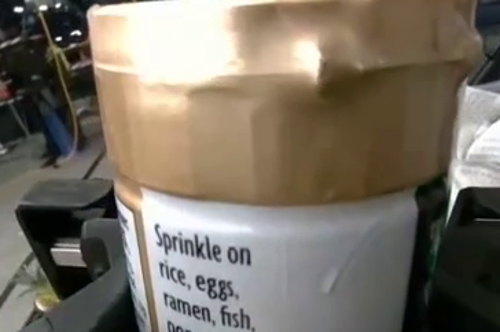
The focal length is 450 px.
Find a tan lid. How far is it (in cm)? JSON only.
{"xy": [279, 103], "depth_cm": 5.5}
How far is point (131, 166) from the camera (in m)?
0.068
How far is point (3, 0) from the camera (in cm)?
463.0
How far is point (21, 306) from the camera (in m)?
2.710
